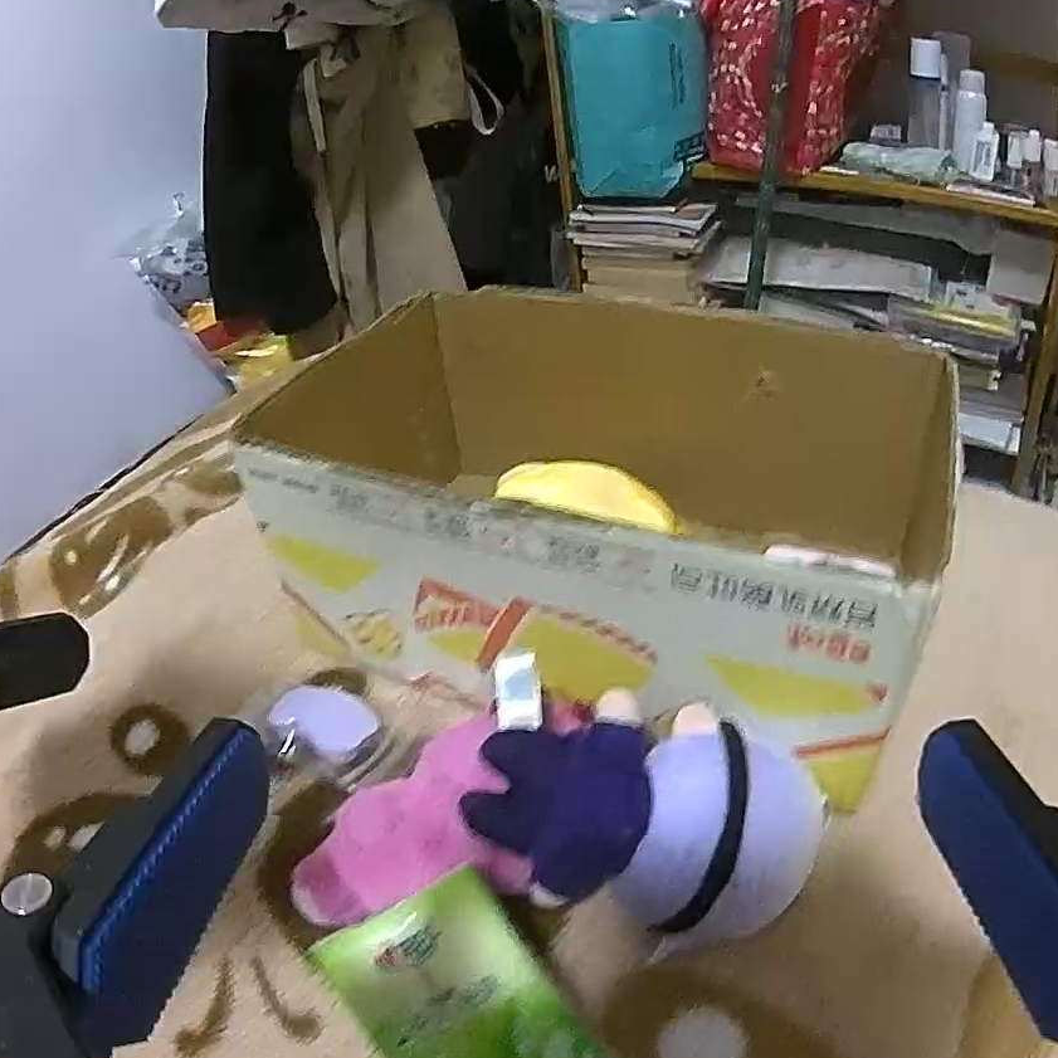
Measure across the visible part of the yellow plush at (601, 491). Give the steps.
True size ≈ 7.5 cm
Edge pixels: (505, 471), (672, 507)
Apparent size = √((672 - 505)² + (507 - 471)²) = 171 px
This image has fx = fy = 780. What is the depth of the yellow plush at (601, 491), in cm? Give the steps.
Depth = focal length · true size / apparent size = 780 · 7.5 / 171 = 34.2 cm
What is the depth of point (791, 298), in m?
1.01
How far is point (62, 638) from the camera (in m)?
0.15
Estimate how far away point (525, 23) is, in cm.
103.7
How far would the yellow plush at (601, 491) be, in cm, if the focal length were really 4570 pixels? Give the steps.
Depth = focal length · true size / apparent size = 4570 · 7.5 / 171 = 200.4 cm
